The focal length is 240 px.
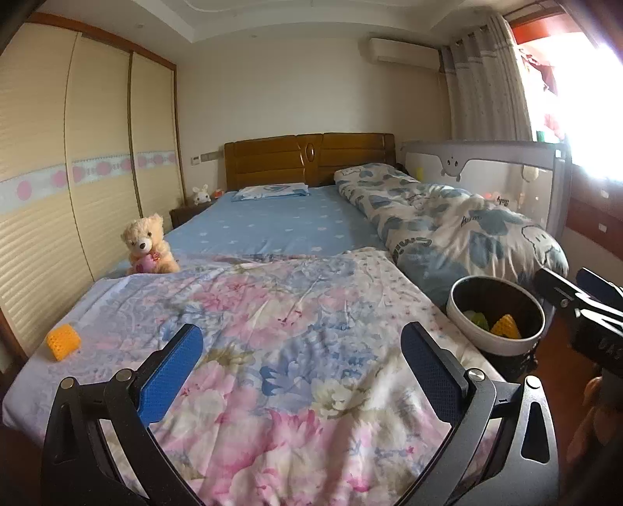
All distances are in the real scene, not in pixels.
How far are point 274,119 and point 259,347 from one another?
7.896 ft

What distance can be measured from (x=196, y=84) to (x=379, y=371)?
2.981 metres

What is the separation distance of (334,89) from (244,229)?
189.6 centimetres

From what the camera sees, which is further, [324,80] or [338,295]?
[324,80]

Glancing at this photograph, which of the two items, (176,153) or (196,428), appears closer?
(196,428)

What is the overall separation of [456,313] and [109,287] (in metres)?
0.786

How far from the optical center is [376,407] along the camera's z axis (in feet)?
0.672

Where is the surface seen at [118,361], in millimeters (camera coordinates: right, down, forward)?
(-289, 169, 273)

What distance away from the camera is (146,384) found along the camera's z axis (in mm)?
60

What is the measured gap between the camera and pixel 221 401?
8.96 inches

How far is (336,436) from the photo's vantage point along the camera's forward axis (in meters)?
0.181

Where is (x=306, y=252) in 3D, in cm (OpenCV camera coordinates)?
(2.3, -1.1, 84.2)

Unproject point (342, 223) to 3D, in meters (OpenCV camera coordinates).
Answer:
(0.206, -0.153, 1.138)

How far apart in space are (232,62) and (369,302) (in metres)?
2.799

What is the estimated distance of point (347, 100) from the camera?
6.743 ft

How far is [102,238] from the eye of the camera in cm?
128.1

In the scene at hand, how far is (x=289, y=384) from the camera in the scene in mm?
251

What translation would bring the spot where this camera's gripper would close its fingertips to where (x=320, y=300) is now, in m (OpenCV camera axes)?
(0.036, 0.044, 0.284)

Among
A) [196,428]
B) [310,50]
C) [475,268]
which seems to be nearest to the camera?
[196,428]

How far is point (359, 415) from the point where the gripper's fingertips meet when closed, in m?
0.156

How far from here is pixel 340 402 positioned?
220mm

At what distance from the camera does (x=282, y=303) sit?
16.41 inches

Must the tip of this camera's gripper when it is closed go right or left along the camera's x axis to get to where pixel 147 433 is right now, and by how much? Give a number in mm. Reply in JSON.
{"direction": "left", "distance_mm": 41}

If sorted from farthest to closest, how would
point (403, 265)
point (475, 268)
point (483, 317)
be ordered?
1. point (403, 265)
2. point (475, 268)
3. point (483, 317)

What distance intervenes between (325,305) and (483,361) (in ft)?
0.885

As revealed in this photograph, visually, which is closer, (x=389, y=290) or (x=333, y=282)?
(x=389, y=290)

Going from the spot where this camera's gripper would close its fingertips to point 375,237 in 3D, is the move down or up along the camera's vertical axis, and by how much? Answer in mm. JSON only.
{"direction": "up", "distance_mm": 107}
